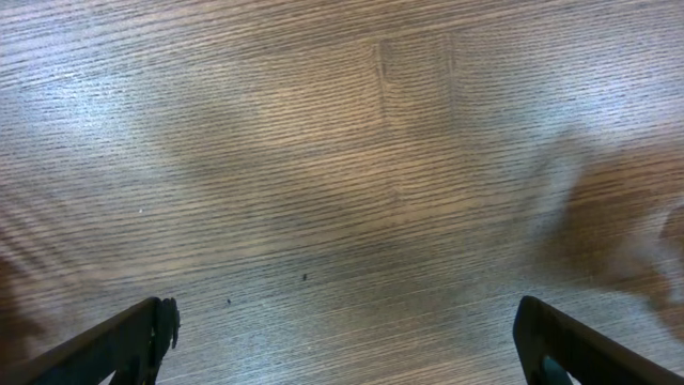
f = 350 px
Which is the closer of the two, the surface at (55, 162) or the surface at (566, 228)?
The surface at (55, 162).
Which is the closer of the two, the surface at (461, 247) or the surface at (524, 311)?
The surface at (524, 311).
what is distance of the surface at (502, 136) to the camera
Roughly 18 centimetres.
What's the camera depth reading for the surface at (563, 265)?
Roughly 20 centimetres.
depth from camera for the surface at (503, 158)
Roughly 19 centimetres.
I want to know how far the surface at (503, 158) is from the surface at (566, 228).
Roughly 6 centimetres.
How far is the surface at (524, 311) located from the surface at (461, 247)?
Roughly 10 centimetres.
